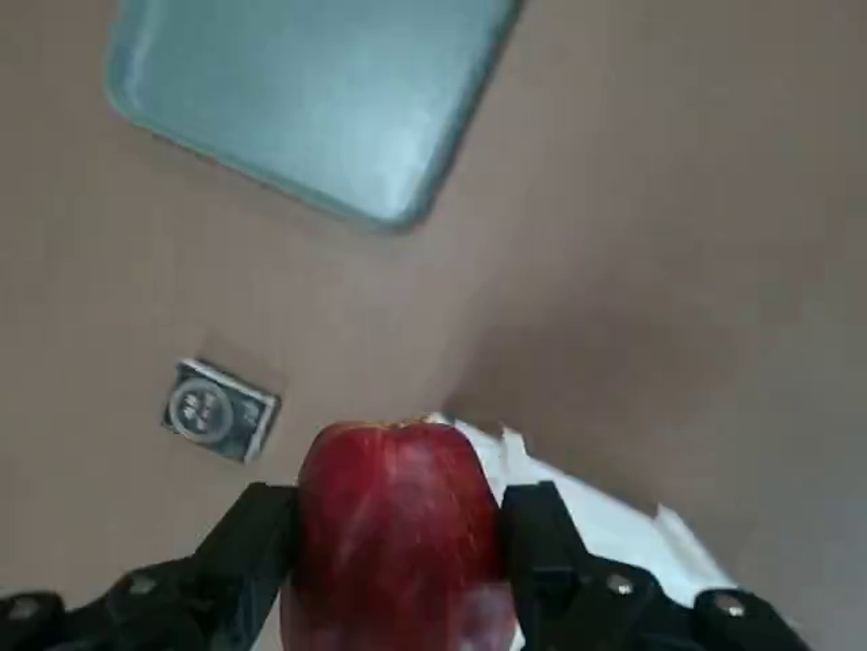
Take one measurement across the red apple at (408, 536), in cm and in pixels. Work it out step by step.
Physical size ~ 4.7 cm
Edges: (302, 536), (496, 536)
Apparent size = 496 - 302 = 194 px
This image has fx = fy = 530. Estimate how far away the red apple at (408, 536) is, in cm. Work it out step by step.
Depth = focal length * physical size / apparent size = 530 * 4.7 / 194 = 12.8 cm
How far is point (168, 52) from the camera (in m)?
0.381
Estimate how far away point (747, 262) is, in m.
0.376
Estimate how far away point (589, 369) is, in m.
0.392
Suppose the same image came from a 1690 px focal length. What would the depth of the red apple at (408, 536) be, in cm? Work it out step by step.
Depth = focal length * physical size / apparent size = 1690 * 4.7 / 194 = 40.9 cm
